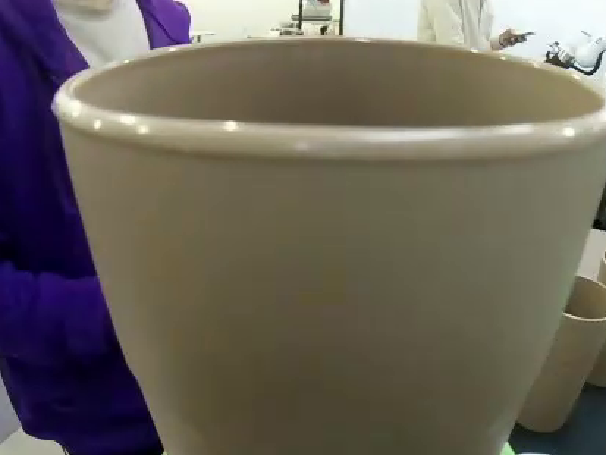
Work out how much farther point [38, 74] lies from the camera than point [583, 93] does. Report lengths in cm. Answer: Looks like 42 cm.
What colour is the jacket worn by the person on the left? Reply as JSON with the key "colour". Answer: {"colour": "purple"}
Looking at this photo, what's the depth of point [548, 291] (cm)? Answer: Its depth is about 6 cm.
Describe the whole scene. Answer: A tan, open-topped container fills most of the view, seen from very close up. Behind it, a person in bright clothing stands on the left and someone in light clothing is in the background with a dark object in hand. More tan containers are on the right, in a room with pale walls.
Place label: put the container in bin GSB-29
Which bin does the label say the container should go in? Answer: GSB-29
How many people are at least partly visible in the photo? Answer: Two people
